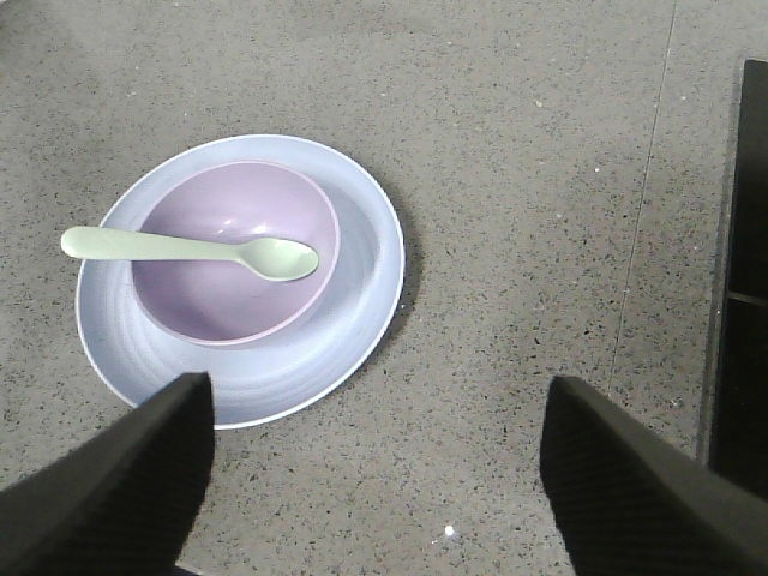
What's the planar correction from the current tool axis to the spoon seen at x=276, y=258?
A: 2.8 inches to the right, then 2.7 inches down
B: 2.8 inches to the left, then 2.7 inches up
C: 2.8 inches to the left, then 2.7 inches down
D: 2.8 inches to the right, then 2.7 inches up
C
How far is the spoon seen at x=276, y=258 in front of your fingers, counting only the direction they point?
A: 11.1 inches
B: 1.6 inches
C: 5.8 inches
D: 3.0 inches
A
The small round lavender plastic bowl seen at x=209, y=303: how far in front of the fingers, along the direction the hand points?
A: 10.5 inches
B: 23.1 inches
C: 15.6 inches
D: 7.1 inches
A
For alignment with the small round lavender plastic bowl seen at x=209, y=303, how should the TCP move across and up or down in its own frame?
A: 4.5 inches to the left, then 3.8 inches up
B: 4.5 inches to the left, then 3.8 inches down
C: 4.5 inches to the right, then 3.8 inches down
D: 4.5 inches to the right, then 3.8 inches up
B
